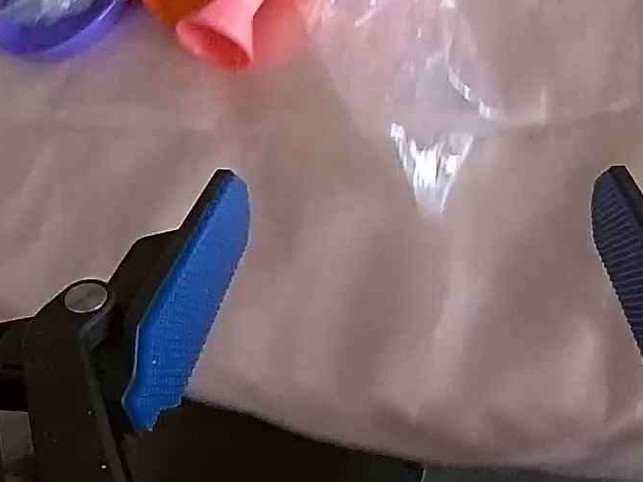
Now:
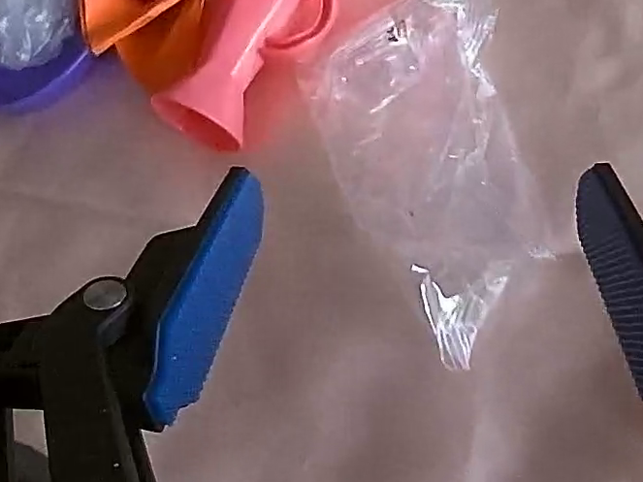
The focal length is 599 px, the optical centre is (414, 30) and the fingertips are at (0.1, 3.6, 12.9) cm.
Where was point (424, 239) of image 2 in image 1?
[401, 114]
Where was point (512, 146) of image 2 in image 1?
[471, 45]
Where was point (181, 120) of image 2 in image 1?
[200, 44]
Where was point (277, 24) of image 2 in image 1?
out of view
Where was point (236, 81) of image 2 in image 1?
[246, 8]
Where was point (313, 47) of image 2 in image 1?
out of view
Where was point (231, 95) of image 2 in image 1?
[242, 19]
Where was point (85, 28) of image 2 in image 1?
out of view
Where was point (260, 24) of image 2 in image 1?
out of view
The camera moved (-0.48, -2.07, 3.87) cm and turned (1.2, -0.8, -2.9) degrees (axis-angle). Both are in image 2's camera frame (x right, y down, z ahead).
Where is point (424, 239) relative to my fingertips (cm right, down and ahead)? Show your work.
Match in image 1: (401, 114)
Lens distortion: small
Without the rotation = (401, 114) rotated by (-1.2, 0.8, 2.9) degrees = (405, 126)
Shift in y = 126 - 239 = -113 px
Pixels from centre = 126 - 30 = 96 px
Depth = (focal length × move down - pixels from centre × move ahead) / shift = (599 × (-2.07) - 96 × 3.87) / (-113) = (-1239.93 - 371.52) / (-113) = -1611.45 / (-113) = 14.3 cm
Right of the camera ≈ 0.2 cm
Down from the camera ≈ 5.2 cm
Offset = (right, down, depth) - fingertips = (0.2, 5.2, 14.3) - (0.1, 3.6, 12.9) = (0.1, 1.6, 1.4) cm
Between the fingers? maybe
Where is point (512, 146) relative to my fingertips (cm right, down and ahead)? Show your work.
Match in image 1: (471, 45)
Lens distortion: small
Without the rotation = (471, 45) rotated by (-1.2, 0.8, 2.9) degrees = (478, 61)
Shift in y = 61 - 146 = -85 px
Pixels from centre = 61 - 30 = 31 px
Depth = (focal length × move down - pixels from centre × move ahead) / shift = (599 × (-2.07) - 31 × 3.87) / (-85) = (-1239.93 - 119.97) / (-85) = -1359.9 / (-85) = 16.0 cm
Right of the camera = (x - centre x) × depth / focal length = (512 - 414) × 16.0 / 599 = 2.6 cm
Down from the camera = (y - centre y) × depth / focal length = (146 - 30) × 16.0 / 599 = 3.1 cm
Offset = (right, down, depth) - fingertips = (2.6, 3.1, 16.0) - (0.1, 3.6, 12.9) = (2.5, -0.5, 3.1) cm
Between the fingers? no
